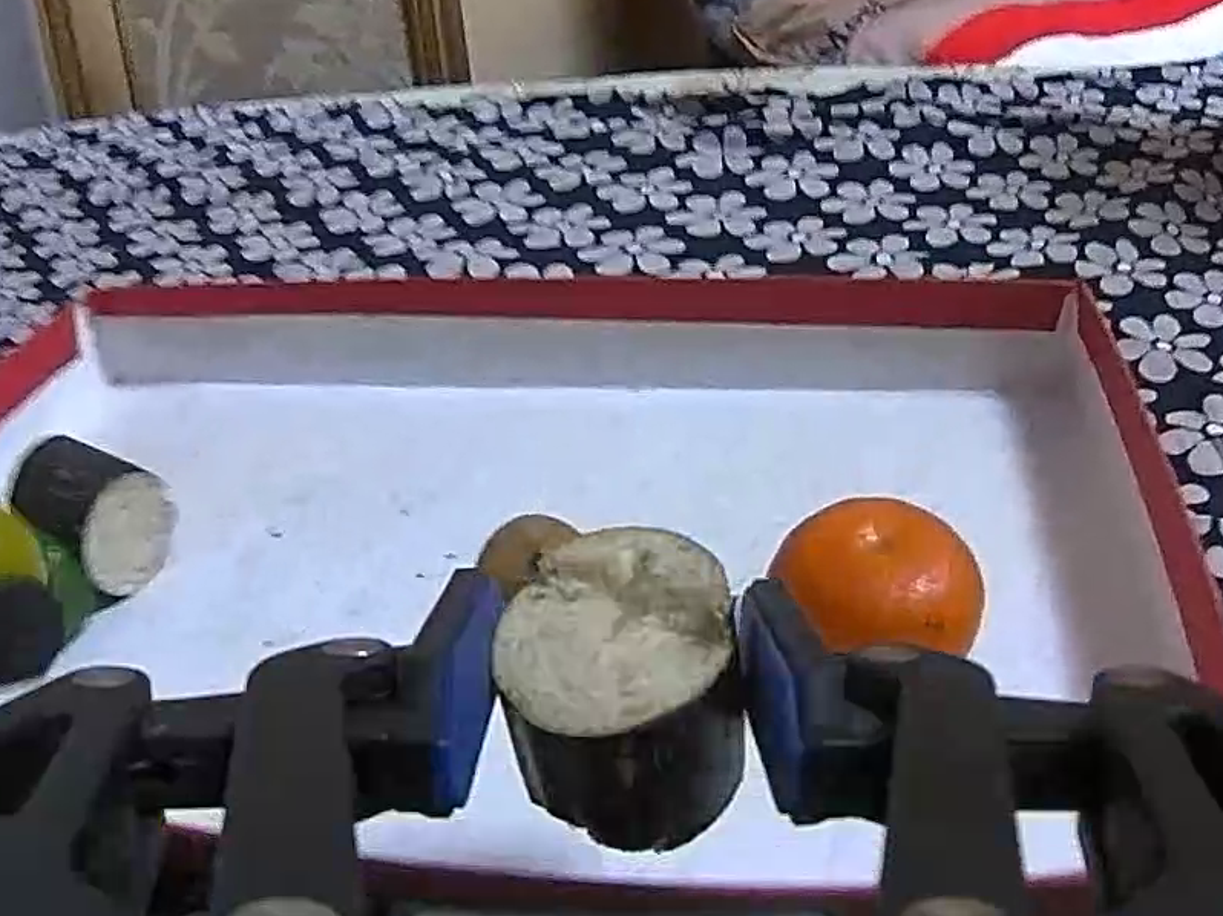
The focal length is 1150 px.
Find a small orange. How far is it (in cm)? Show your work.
Location: (877, 572)
Edges: (770, 570), (981, 578)
Apparent size = √((981 − 770)² + (578 − 570)²) = 211 px
True size ≈ 4.3 cm
Distance = focal length × true size ÷ apparent size = 1150 × 4.3 ÷ 211 = 23.4 cm
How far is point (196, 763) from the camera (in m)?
0.08
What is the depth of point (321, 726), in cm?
8.3
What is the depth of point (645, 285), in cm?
32.7
